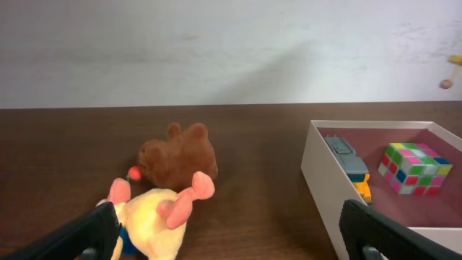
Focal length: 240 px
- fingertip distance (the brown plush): 24.1 cm
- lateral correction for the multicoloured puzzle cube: 25.5 cm right
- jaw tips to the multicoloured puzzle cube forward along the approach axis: 19.6 cm
